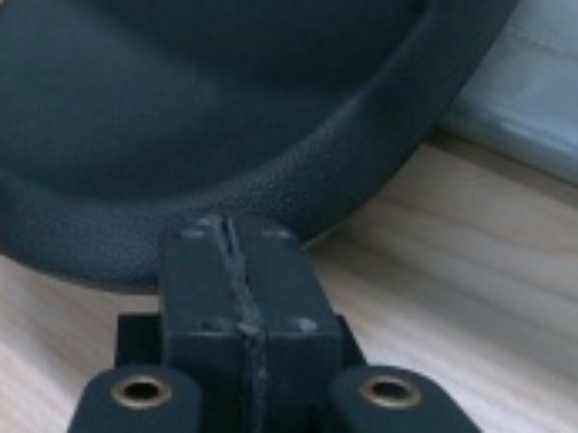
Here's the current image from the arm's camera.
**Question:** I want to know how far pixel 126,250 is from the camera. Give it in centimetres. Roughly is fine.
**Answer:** 10 cm

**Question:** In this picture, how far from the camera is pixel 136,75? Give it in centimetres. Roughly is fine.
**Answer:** 13 cm

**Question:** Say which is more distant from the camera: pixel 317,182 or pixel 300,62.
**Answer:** Pixel 300,62

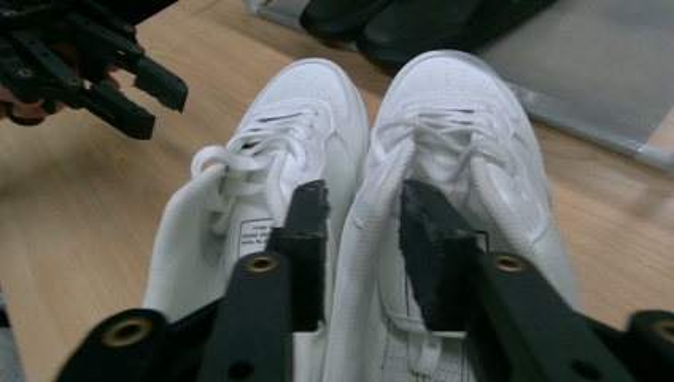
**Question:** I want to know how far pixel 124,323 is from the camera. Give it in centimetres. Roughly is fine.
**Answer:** 6 cm

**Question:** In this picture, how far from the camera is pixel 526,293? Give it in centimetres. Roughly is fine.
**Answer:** 6 cm

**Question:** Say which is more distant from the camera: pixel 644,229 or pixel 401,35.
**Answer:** Pixel 401,35

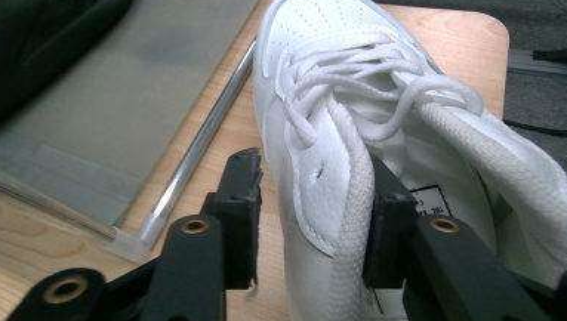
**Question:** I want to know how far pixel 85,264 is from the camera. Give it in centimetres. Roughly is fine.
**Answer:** 19 cm

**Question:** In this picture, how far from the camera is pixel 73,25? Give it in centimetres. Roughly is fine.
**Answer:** 27 cm

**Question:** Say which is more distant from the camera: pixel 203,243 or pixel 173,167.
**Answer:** Pixel 173,167

